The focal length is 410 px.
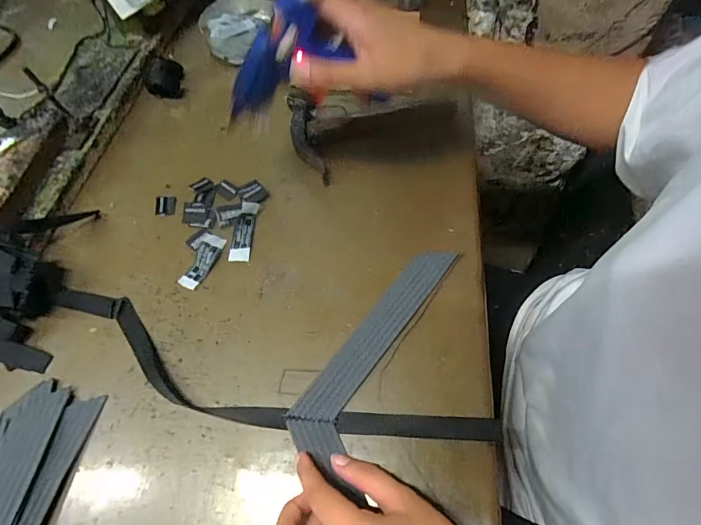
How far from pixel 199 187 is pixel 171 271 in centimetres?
9.8

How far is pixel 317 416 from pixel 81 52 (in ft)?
1.868

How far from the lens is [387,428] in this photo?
0.314m

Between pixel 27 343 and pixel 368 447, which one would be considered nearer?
pixel 368 447

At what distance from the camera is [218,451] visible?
12.52 inches

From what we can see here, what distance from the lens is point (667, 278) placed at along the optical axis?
0.211 meters

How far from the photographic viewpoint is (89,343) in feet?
1.232

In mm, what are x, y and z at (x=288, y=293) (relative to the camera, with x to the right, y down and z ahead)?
(-55, 29, 383)

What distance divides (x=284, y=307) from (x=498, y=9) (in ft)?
1.504

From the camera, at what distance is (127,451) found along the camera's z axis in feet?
1.071

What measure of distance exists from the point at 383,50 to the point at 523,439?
359 mm

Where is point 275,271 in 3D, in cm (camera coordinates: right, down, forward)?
(-6.9, 0.9, 39.6)

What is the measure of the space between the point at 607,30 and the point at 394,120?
0.923ft

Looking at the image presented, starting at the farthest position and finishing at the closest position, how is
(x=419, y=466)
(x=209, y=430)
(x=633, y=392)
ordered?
(x=209, y=430) > (x=419, y=466) > (x=633, y=392)

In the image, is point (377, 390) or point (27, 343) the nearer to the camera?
point (377, 390)

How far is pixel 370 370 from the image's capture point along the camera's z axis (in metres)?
0.336

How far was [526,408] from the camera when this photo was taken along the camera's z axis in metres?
0.370

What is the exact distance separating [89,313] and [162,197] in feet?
0.441

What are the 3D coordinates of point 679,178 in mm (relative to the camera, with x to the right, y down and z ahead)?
(217, -56, 260)

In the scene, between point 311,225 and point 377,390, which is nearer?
point 377,390

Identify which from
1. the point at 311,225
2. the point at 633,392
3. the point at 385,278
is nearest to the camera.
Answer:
the point at 633,392

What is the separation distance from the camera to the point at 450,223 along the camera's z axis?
1.303 feet

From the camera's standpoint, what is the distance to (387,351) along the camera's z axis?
13.45 inches
